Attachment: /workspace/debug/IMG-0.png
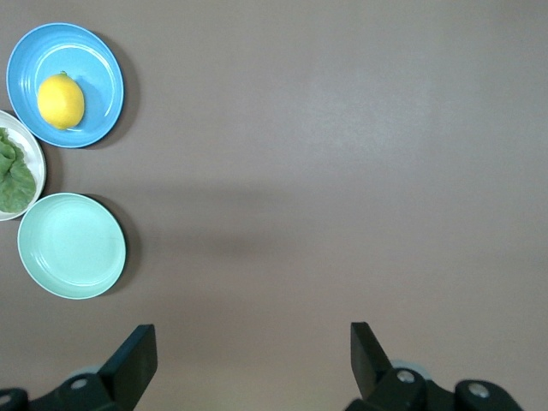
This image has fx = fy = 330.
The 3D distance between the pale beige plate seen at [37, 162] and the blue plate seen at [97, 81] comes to 18.0 centimetres.
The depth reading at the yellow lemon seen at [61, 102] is 51.4 centimetres.
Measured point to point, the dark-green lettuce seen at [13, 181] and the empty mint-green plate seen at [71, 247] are 15.0 centimetres apart.
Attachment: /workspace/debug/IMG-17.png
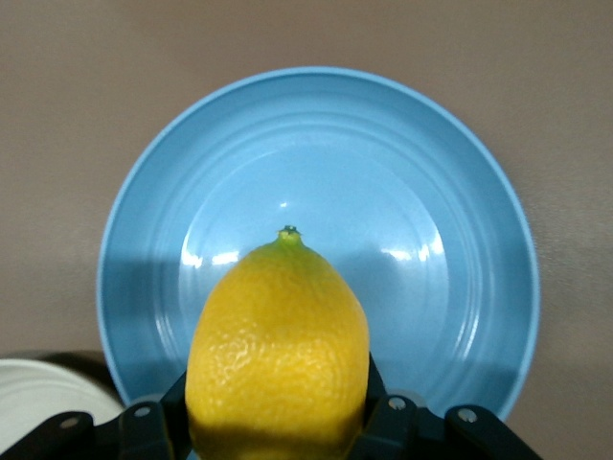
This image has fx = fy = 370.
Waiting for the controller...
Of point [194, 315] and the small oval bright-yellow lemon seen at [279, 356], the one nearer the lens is the small oval bright-yellow lemon seen at [279, 356].
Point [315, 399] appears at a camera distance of 10.2 centimetres.
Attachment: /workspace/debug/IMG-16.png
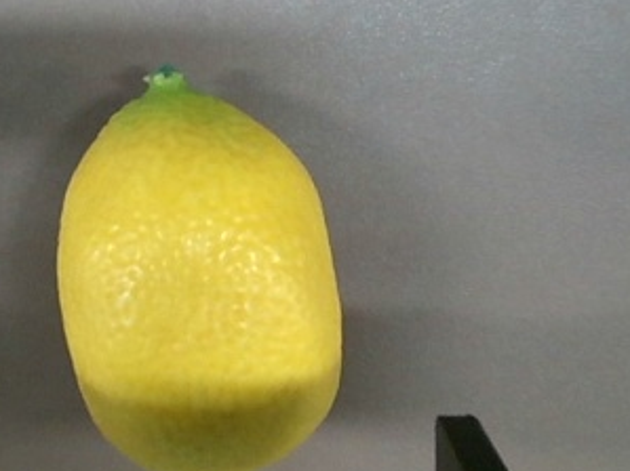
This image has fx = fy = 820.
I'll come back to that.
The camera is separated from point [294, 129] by 20.5 centimetres.
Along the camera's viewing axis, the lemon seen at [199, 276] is 15.8 centimetres out.
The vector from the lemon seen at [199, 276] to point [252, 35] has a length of 7.0 centimetres.
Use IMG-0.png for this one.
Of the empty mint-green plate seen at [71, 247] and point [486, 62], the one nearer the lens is point [486, 62].
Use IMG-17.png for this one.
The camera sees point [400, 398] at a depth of 11.6 centimetres.
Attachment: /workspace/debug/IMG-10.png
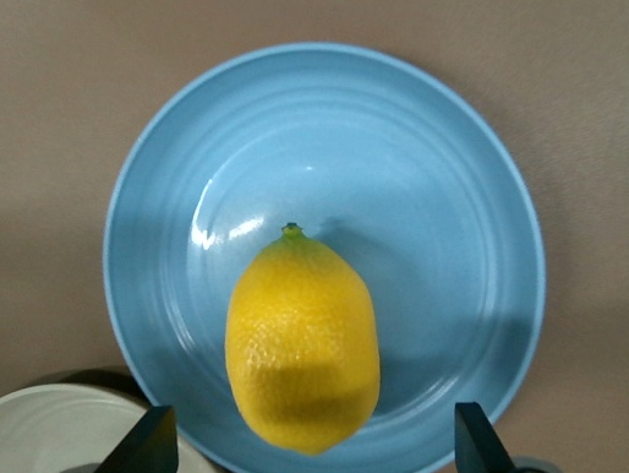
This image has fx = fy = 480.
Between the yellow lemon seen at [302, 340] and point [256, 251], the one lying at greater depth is point [256, 251].
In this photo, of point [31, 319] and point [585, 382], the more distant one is point [31, 319].
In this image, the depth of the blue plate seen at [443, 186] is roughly 20.2 centimetres.
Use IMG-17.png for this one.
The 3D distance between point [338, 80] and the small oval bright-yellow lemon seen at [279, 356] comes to 12.4 centimetres.
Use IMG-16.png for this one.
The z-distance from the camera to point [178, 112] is 17.4 centimetres.
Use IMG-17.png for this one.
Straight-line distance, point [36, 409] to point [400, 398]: 20.1 centimetres.
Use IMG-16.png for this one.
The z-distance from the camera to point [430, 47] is 20.2 centimetres.
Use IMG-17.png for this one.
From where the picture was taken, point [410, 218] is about 17.6 centimetres away.
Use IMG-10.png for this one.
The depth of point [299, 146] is 21.9 centimetres.
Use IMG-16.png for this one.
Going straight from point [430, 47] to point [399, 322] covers 7.3 centimetres.
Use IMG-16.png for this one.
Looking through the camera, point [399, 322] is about 22.1 centimetres away.
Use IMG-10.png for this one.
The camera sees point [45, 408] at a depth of 26.6 centimetres.
